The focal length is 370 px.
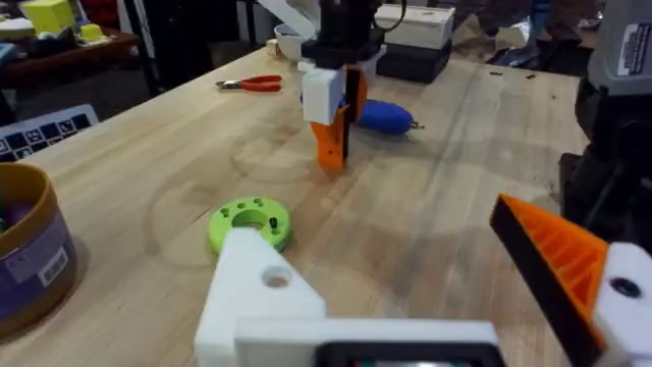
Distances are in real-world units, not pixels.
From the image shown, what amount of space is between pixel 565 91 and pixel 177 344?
80.9 centimetres

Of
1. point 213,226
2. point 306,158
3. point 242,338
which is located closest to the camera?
point 242,338

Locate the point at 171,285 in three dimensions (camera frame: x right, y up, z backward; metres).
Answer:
(-0.146, -0.095, -0.357)

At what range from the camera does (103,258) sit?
1.266 feet

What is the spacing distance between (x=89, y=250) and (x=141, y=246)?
0.054 m

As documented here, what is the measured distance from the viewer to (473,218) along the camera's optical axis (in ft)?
1.427

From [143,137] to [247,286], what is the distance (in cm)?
55.2

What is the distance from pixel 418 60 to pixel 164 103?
1.662 feet

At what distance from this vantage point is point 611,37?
0.321m

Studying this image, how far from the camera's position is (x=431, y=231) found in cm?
41.7

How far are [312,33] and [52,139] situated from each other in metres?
1.361

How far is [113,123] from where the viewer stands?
63.7 centimetres

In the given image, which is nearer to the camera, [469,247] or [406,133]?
[469,247]

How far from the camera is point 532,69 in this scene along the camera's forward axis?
1.475 meters

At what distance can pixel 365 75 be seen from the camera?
44.3cm

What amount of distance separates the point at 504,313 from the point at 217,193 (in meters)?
0.347

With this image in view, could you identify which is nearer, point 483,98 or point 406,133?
point 406,133

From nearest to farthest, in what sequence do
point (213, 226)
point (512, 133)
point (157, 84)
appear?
point (213, 226) < point (512, 133) < point (157, 84)

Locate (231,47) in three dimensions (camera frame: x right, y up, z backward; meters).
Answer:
(-0.609, 0.932, -2.474)

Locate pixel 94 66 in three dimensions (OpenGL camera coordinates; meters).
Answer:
(-2.246, 1.182, -3.638)

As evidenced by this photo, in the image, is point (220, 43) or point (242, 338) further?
point (220, 43)

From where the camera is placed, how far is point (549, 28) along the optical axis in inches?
59.28

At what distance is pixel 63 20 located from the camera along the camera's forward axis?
1.370m
